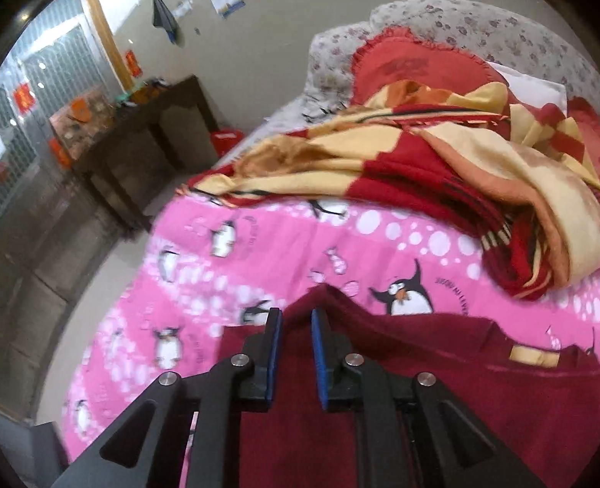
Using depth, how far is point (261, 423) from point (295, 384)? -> Close to 3.5 centimetres.
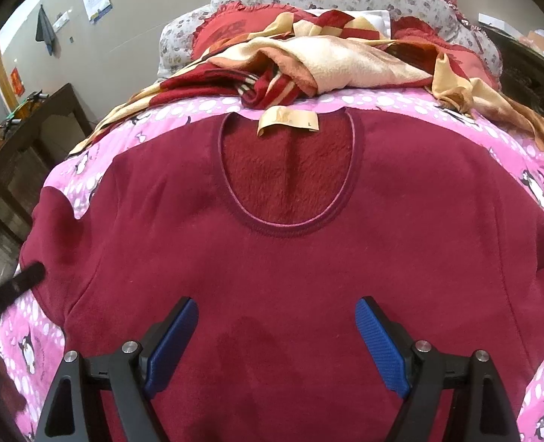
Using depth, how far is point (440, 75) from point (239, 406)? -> Close to 39.0 centimetres.
